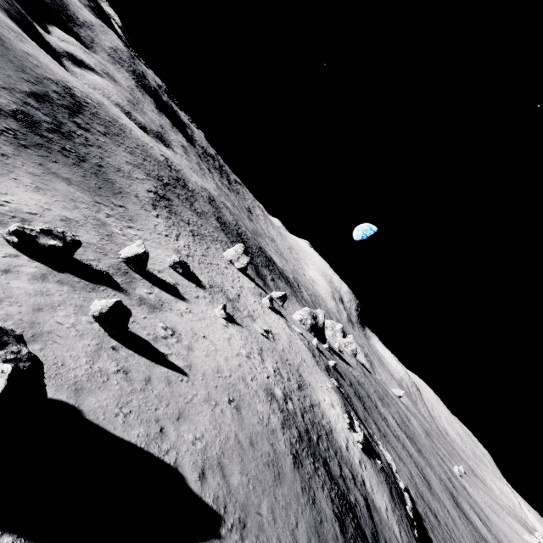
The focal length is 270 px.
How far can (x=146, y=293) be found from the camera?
1991cm

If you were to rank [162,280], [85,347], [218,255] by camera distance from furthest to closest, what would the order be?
[218,255] > [162,280] > [85,347]

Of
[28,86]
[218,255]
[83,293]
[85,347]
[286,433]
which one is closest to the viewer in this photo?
[85,347]

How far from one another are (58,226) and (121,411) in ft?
53.1

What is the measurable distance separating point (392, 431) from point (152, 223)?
68626mm

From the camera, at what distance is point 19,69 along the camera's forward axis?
36406 millimetres

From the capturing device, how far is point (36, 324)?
9.77 m

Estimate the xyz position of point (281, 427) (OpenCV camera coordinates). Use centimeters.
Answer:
(61, 970, 1692)

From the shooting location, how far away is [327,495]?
15312 millimetres

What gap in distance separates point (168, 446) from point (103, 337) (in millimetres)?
5452

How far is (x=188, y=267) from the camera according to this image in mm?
32312

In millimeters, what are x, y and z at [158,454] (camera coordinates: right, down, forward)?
(-3611, 5829, 8656)

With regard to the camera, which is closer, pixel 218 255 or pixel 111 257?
pixel 111 257

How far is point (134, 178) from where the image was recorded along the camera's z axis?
4706cm

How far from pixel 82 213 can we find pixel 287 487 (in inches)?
1084

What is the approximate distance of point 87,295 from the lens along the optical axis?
1393 cm

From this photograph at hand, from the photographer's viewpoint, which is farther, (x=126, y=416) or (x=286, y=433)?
(x=286, y=433)

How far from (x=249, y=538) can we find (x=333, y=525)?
23.4 feet

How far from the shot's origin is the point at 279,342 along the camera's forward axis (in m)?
36.0

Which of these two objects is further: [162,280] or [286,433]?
[162,280]

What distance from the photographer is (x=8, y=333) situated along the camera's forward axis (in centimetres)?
572

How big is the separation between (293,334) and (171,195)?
130 ft

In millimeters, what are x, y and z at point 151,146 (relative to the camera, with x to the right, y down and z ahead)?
(-32224, -33591, 72875)
